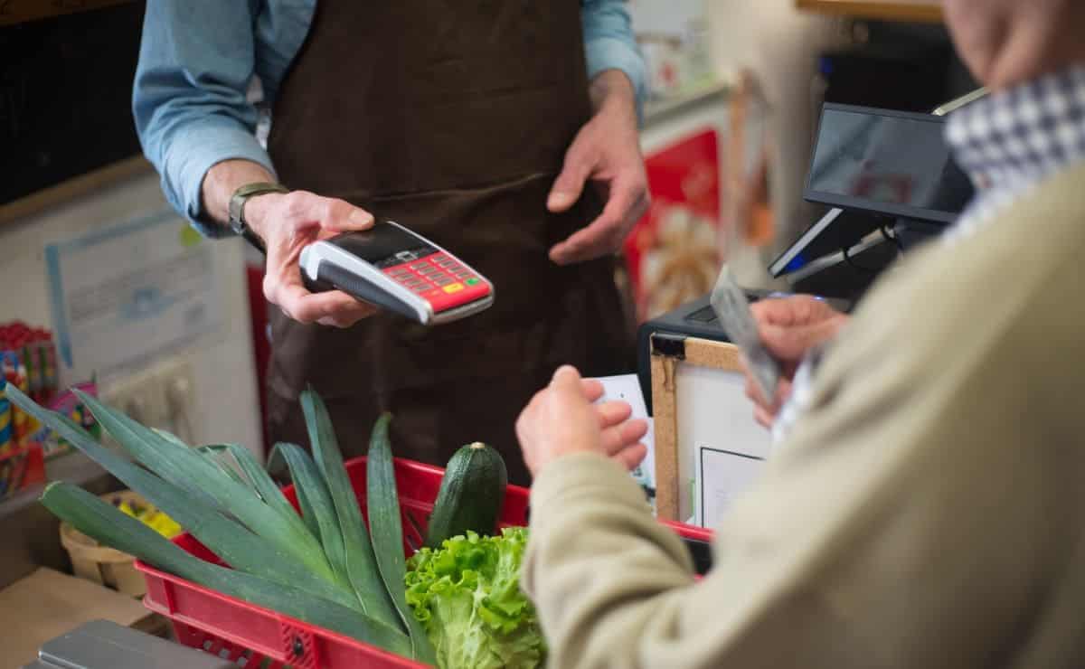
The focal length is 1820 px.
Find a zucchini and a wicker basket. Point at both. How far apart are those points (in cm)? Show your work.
Zucchini: at (468, 494), depth ≈ 135.0 cm
Wicker basket: at (104, 556), depth ≈ 158.4 cm
Difference across the image ≈ 33.4 cm
Depth difference = 158.4 - 135.0 = 23.4 cm
Total distance = √(difference across the image² + depth difference²) = √(33.4² + 23.4²) = 40.8 cm
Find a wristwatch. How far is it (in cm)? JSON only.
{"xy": [240, 208], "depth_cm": 147.1}
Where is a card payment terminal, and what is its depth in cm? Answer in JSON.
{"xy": [396, 275], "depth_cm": 129.1}
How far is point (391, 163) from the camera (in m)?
1.634
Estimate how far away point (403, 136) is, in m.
1.629
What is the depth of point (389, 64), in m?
1.605
